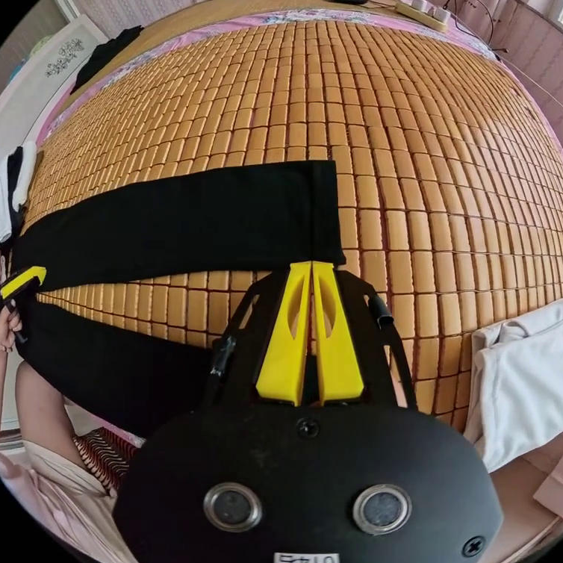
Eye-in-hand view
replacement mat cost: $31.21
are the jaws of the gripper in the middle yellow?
yes, they're yellow.
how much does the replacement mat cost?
it costs $31.21.
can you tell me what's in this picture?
a gripper with yellow jaws is over a bed covered by a tan tiled mat, with a black garment laid out on it and some light cloth off to the right.
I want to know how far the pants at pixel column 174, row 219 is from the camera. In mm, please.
203 mm from the camera.
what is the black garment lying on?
it's lying on the tan mat made of little tiles.
